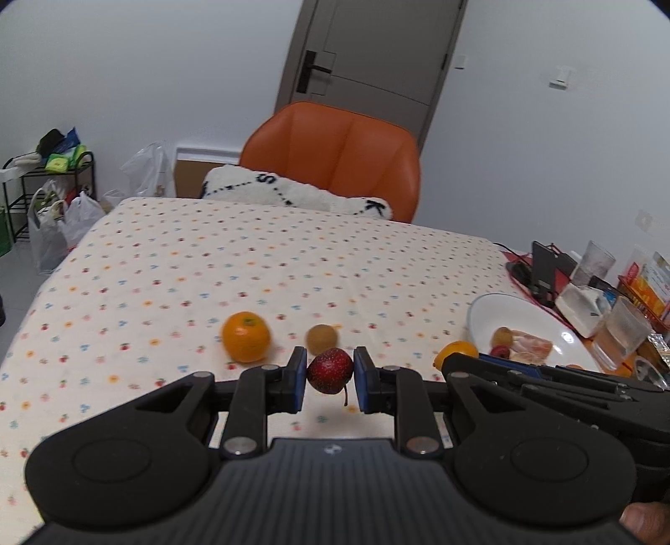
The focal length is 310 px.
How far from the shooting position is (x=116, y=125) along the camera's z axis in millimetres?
1210

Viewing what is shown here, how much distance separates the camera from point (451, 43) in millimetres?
1319

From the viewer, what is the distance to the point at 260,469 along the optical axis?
52 mm

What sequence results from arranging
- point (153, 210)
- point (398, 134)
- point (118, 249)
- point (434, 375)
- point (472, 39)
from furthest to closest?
point (472, 39), point (398, 134), point (153, 210), point (118, 249), point (434, 375)

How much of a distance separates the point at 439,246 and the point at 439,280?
12.6 cm

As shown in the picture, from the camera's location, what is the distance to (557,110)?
0.808m

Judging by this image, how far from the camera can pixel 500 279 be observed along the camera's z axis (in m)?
0.477

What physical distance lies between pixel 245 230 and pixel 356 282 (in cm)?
16.3

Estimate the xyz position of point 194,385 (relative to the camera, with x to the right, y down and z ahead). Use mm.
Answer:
(-43, 33, 88)

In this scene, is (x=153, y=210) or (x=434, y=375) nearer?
(x=434, y=375)

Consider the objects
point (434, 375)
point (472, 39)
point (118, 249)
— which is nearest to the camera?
point (434, 375)

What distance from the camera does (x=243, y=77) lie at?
4.201ft

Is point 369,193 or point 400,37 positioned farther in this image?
point 400,37

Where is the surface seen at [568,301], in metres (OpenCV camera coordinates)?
(0.392, 0.035, 0.408)

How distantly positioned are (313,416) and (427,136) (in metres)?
1.833

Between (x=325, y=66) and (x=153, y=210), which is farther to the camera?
(x=325, y=66)

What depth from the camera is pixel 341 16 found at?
1.166m

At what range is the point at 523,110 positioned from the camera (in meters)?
0.976

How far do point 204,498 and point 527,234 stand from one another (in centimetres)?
125.8

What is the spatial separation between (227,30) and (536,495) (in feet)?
5.719

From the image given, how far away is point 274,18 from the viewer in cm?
111.7

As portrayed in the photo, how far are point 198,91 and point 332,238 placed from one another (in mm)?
1390

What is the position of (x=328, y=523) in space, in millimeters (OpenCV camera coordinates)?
(-1, 40, 39)
